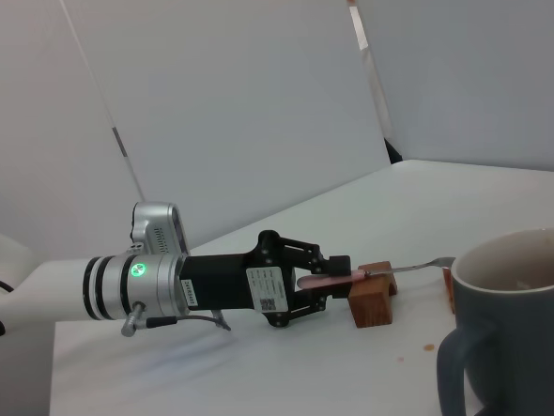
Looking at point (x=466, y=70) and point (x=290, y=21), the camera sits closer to point (x=466, y=70).
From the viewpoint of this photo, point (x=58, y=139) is 78.2 cm away.
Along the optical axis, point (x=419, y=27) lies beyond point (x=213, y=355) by 28.5 cm.
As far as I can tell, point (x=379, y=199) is 80.3 cm from the camera.
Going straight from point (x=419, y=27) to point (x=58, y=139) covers 52.0 cm.
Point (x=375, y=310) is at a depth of 46.4 cm.
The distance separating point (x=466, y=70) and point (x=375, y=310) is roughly 41.8 cm.
